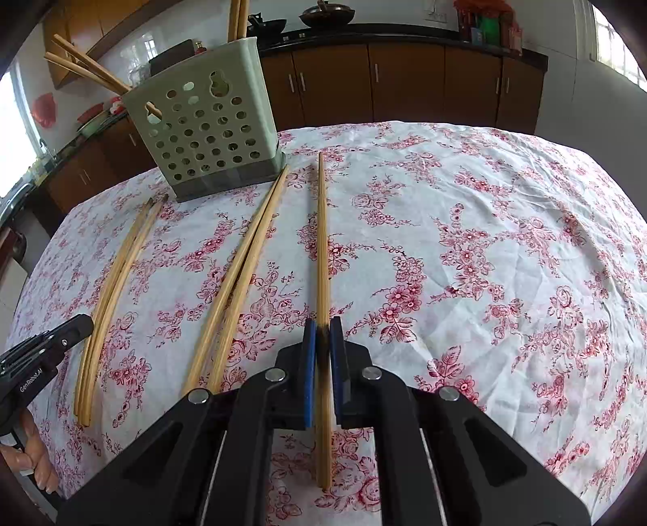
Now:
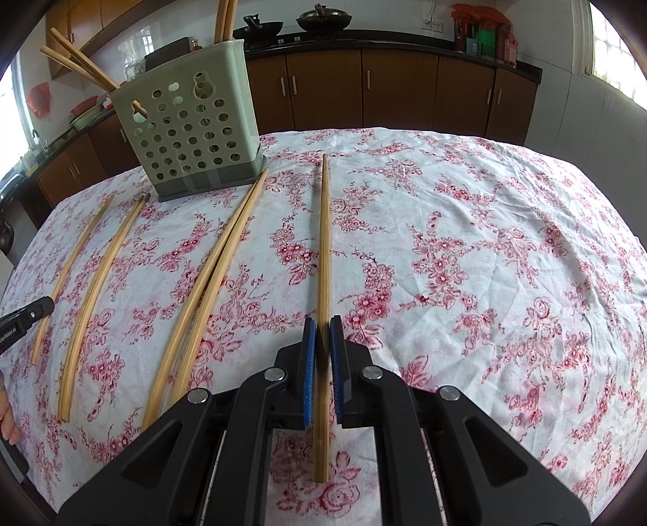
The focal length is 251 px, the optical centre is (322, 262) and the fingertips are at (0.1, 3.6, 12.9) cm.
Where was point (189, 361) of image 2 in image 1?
[221, 362]
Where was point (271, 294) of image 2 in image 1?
[303, 290]
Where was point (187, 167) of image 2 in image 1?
[205, 166]
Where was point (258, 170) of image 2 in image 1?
[278, 167]
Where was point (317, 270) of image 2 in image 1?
[347, 265]
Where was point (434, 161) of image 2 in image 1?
[452, 153]
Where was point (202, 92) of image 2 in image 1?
[217, 90]
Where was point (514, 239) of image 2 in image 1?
[535, 229]
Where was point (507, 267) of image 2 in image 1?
[530, 257]
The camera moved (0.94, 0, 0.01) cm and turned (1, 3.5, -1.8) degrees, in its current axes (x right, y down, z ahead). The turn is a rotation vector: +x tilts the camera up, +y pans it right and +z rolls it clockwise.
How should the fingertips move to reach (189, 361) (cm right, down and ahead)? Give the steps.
In image 1: (221, 362)
Lens distortion: too large to triangulate
Depth ≈ 11.8 cm
Right of the camera ≈ -7.5 cm
Down from the camera ≈ 5.5 cm
Offset = (right, down, depth) − fingertips = (-7.5, 5.5, 11.8) − (0.1, 3.6, 12.9) = (-7.6, 1.9, -1.1) cm
Between the fingers? no
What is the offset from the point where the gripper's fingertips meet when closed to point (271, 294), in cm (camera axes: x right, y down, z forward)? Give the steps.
In image 1: (303, 290)
Lens distortion: small
Corrected for the turn = (303, 290) rotated by (-1, -3.5, 1.8) degrees = (286, 294)
Disparity in x = 286 − 271 = 15 px
Pixels from centre = 286 − 322 = -36 px
Depth = (focal length × move right − pixels from centre × move ahead) ÷ disparity = (251 × 0.94 − (-36) × 0.01) ÷ 15 = (235.94 − (-0.36)) ÷ 15 = 236.3 ÷ 15 = 15.8 cm
Right of the camera = (x − centre x) × depth ÷ focal length = (271 − 322) × 15.8 ÷ 251 = -3.2 cm
Down from the camera = (y − centre y) × depth ÷ focal length = (294 − 262) × 15.8 ÷ 251 = 2.0 cm
Offset = (right, down, depth) − fingertips = (-3.2, 2.0, 15.8) − (0.1, 3.6, 12.9) = (-3.3, -1.6, 2.9) cm
Between the fingers? no
